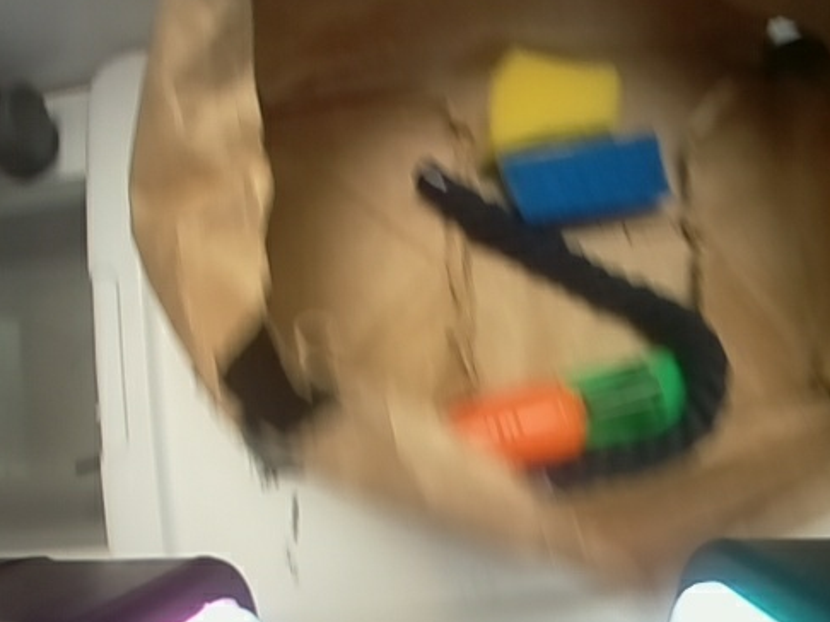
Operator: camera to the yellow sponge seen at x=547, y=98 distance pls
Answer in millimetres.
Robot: approx. 226 millimetres
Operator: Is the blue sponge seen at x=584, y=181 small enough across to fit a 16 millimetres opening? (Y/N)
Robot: N
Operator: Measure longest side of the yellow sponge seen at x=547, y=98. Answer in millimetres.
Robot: approx. 53 millimetres
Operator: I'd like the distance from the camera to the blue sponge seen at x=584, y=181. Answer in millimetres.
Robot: approx. 228 millimetres
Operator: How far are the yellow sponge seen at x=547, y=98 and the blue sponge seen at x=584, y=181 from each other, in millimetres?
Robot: approx. 38 millimetres
